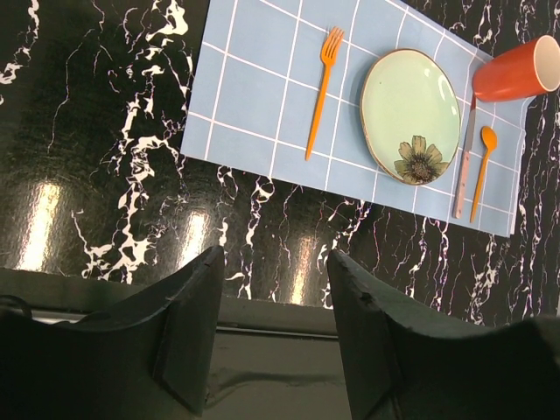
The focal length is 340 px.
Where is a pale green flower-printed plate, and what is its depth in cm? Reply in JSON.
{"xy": [409, 107], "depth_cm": 51.2}
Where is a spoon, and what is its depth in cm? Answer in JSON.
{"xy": [488, 135], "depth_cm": 60.1}
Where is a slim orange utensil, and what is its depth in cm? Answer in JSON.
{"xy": [331, 45], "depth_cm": 45.6}
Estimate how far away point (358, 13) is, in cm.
47.6
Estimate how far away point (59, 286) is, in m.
0.331
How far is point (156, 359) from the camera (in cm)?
7.0
